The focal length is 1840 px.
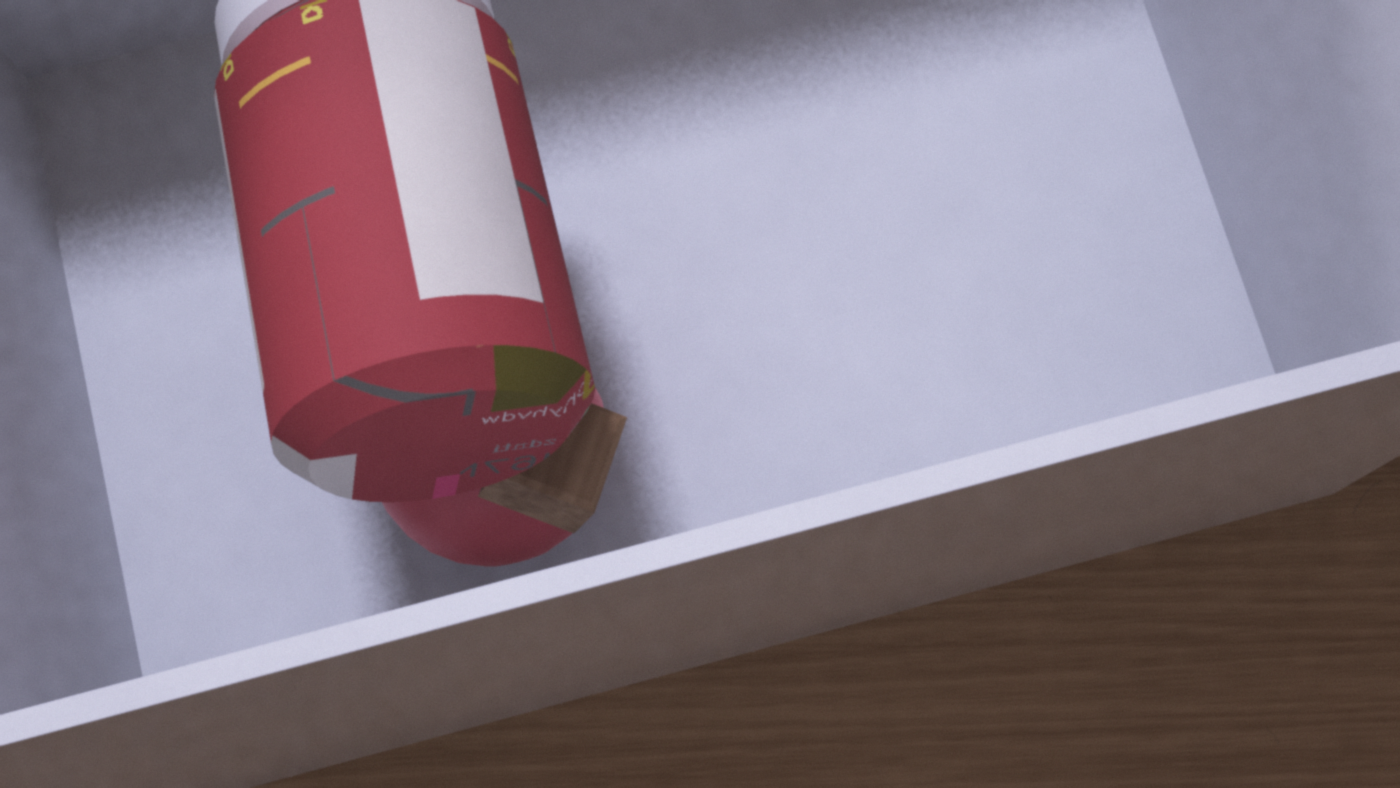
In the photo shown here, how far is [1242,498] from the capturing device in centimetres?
41.2

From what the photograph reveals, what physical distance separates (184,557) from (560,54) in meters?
0.16

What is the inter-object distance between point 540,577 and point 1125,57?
10.55 inches

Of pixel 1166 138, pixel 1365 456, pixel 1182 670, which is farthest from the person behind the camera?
pixel 1166 138

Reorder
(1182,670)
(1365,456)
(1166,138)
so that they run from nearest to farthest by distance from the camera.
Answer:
1. (1365,456)
2. (1182,670)
3. (1166,138)

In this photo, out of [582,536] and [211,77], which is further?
[211,77]

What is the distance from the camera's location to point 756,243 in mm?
473

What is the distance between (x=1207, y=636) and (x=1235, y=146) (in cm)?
12.0

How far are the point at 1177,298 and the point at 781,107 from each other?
113 millimetres

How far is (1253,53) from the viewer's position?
42.3 cm

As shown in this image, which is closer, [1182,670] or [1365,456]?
[1365,456]

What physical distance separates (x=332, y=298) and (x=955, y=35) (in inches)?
8.64

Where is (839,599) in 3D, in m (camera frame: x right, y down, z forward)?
(0.030, 0.044, 0.392)

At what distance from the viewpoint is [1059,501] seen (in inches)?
13.14

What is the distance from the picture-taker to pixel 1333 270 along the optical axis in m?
0.41

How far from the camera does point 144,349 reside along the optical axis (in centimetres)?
46.9

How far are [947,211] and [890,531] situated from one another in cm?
17.9

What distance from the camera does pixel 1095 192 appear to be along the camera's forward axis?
475mm

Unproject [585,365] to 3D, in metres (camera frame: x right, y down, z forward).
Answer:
(-0.022, -0.005, 0.347)

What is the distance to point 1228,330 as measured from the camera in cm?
46.5

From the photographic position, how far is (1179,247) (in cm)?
47.1

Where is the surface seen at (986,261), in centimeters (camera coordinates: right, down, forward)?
(7.3, -3.4, 47.1)
